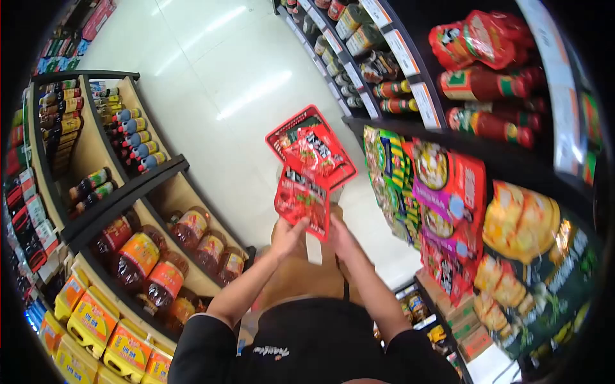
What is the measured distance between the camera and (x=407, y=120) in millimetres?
515

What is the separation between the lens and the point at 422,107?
32.3 cm

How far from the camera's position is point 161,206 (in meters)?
0.86

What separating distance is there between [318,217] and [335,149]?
1.876 feet

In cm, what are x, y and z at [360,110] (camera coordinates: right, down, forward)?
(24.7, -38.3, 83.6)

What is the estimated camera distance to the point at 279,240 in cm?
45.6

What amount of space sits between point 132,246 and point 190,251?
34.2 cm

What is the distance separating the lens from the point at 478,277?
0.825 feet

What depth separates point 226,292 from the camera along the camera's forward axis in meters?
0.36

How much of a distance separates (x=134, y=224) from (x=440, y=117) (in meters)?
1.04

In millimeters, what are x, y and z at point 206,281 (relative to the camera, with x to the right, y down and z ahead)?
(-460, 405, 760)

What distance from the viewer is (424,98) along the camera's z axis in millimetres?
304

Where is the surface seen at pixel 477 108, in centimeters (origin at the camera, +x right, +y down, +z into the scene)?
(33.0, -16.4, 24.5)

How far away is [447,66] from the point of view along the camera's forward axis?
0.26 m

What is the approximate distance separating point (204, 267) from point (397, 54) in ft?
3.57

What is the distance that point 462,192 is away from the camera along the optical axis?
11.35 inches
